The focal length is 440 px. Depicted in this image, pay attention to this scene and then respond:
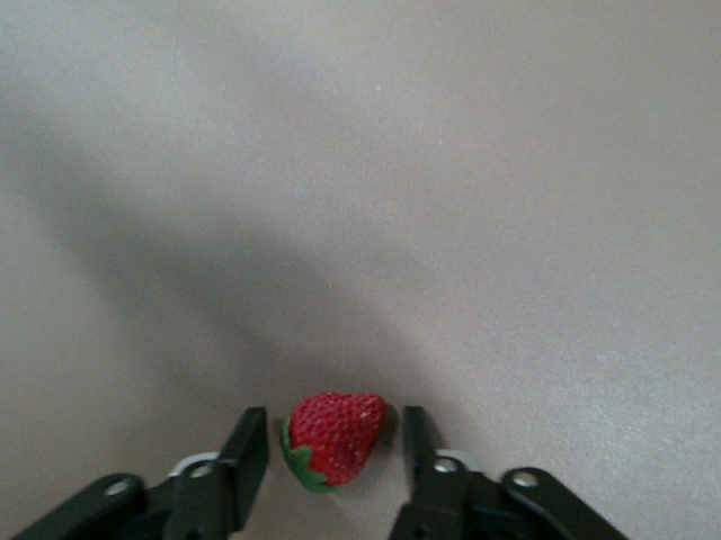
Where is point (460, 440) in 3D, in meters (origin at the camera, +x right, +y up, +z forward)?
(0.034, -0.059, 0.151)

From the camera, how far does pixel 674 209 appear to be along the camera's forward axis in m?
0.151

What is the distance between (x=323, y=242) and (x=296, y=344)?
41 mm

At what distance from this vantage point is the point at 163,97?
7.67 inches

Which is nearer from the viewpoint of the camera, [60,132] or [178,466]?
[178,466]

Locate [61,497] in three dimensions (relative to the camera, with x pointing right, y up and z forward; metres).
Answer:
(-0.121, -0.091, 0.174)

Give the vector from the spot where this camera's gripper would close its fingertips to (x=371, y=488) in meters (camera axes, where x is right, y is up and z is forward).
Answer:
(0.014, -0.017, -0.011)

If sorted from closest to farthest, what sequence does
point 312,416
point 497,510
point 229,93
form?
point 497,510
point 312,416
point 229,93

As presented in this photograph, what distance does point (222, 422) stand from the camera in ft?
0.547

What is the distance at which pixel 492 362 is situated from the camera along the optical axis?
15.3 centimetres

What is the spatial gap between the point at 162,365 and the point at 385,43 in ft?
0.527

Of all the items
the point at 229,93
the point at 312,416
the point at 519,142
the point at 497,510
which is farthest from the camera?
the point at 229,93

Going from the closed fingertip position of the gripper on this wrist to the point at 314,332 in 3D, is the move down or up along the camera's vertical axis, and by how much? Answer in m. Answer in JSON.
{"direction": "up", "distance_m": 0.037}

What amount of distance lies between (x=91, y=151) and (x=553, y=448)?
8.90 inches

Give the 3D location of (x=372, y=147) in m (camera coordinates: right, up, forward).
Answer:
(0.004, 0.050, 0.174)

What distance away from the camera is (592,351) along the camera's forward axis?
14.9cm

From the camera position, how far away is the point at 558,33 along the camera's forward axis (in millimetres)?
168

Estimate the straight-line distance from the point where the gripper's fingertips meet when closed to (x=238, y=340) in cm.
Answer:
5.1

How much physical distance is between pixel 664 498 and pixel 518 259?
0.294 ft

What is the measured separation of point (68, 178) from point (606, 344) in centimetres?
23.3

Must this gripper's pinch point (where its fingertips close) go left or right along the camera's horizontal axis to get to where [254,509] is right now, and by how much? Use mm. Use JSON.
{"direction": "left", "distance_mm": 29}

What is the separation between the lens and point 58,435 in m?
0.177

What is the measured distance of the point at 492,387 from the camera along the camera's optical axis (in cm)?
15.2

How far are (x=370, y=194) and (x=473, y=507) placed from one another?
4.43 inches

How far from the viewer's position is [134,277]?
7.20 inches

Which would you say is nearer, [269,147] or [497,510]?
[497,510]
